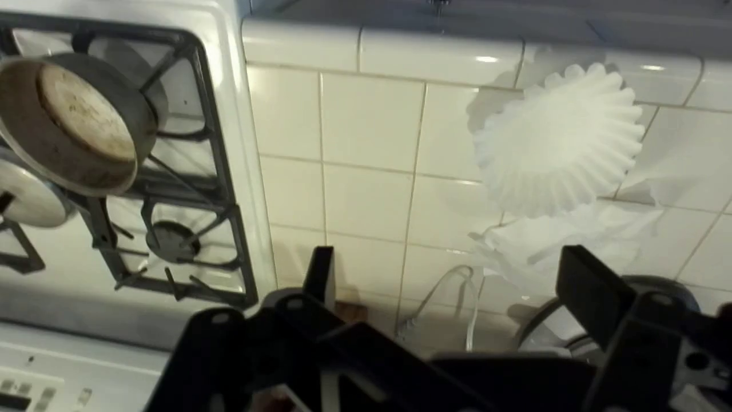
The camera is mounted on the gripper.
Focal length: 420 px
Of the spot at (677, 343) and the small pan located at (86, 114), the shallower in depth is the spot at (677, 343).
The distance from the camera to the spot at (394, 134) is 18 in.
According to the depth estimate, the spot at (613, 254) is 19 in from the camera.
